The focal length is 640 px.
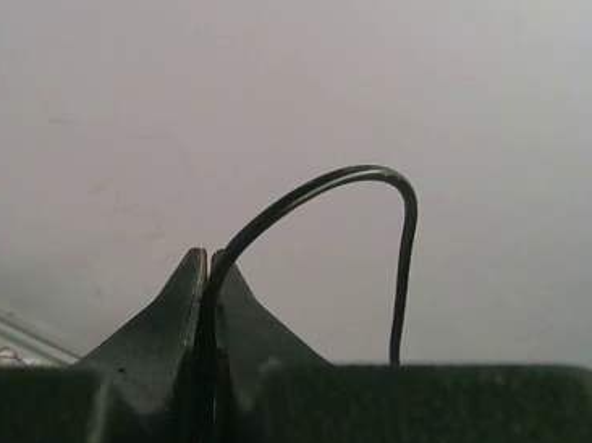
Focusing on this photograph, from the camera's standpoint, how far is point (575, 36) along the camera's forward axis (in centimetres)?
51.7

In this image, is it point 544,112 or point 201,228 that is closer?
point 544,112

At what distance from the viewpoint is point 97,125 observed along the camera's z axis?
0.617m

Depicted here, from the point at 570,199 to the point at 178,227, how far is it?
0.378 m

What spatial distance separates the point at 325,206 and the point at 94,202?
0.251m

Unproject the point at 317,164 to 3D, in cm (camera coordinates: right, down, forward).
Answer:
(1.9, -5.5, 60.9)

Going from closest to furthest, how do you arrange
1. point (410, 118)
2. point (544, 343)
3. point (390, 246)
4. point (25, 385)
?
point (25, 385) → point (410, 118) → point (390, 246) → point (544, 343)

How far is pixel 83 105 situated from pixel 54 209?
0.141 meters

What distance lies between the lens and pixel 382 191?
0.617 meters

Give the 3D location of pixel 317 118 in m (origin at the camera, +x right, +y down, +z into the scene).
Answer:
(0.019, -0.095, 0.583)

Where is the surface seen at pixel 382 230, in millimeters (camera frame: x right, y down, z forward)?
(83, 8, 641)

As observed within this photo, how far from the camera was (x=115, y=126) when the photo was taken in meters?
0.616

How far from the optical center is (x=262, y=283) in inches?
27.60

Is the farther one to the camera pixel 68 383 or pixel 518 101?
pixel 518 101

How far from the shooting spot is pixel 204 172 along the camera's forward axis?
631 millimetres

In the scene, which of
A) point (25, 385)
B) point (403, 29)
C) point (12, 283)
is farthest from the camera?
point (12, 283)

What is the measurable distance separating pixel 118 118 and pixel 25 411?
0.611 m

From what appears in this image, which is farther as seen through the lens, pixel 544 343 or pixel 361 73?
pixel 544 343

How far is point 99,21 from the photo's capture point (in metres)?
0.556

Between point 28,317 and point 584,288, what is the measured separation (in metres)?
0.635

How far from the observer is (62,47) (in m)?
0.575

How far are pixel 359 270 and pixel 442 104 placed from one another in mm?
198

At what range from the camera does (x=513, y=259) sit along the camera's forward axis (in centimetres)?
64.0
